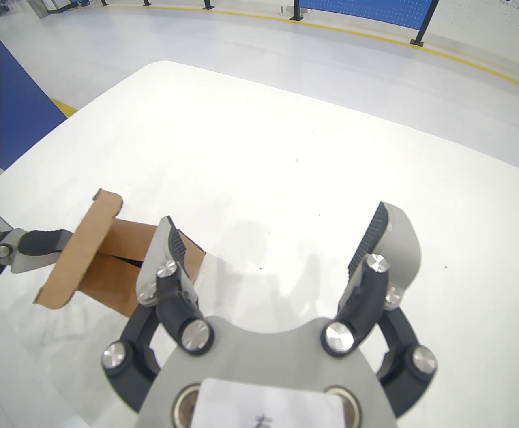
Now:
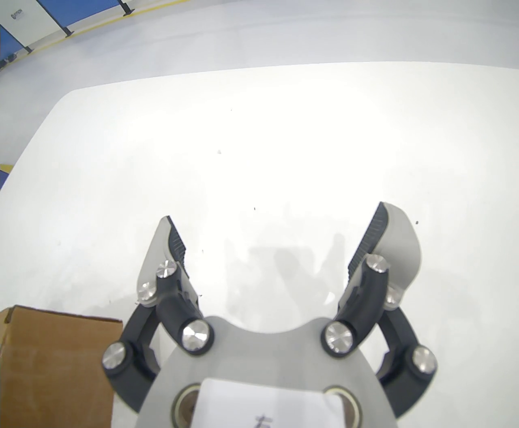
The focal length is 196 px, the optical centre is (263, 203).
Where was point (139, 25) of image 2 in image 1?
[214, 22]
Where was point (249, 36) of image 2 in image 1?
[310, 69]
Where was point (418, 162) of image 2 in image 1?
[454, 221]
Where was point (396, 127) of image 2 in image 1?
[443, 190]
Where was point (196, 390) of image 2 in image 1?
on the gripper
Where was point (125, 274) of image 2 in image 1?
[194, 228]
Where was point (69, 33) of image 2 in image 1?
[147, 4]
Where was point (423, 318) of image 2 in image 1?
[437, 335]
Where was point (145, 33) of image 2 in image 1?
[217, 32]
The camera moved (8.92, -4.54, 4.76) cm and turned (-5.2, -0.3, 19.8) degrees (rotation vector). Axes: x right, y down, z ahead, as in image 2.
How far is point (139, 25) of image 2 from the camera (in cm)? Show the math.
Match in image 1: (214, 22)
Lens distortion: too large to triangulate
Estimated depth ≈ 224.2 cm
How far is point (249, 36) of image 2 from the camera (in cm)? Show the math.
Match in image 1: (310, 69)
Lens distortion: too large to triangulate
Estimated depth ≈ 159.7 cm
